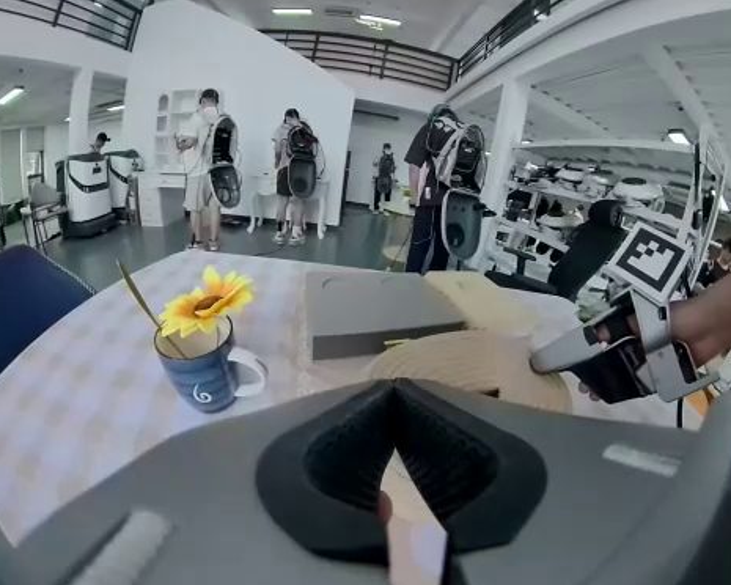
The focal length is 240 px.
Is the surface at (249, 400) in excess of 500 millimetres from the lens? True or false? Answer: False.
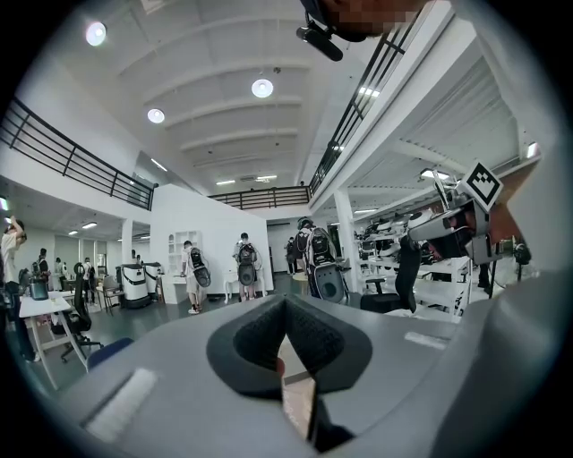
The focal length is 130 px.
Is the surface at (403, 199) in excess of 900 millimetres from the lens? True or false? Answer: True.
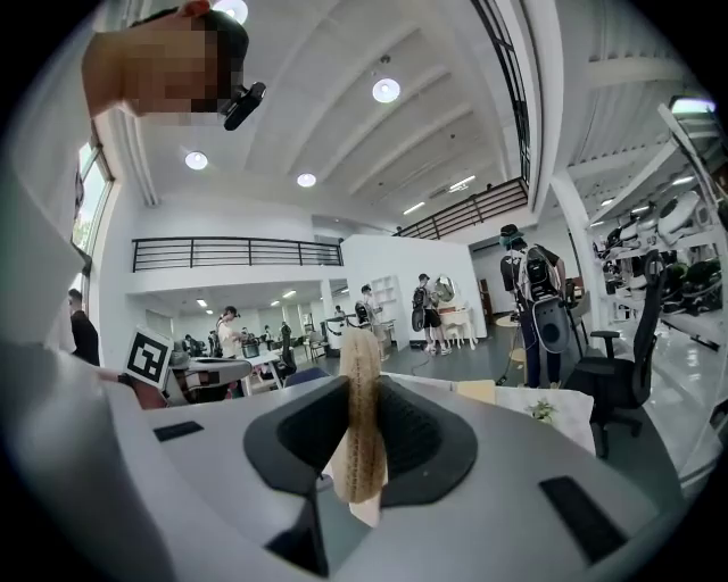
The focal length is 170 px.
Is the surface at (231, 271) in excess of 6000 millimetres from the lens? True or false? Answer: False.
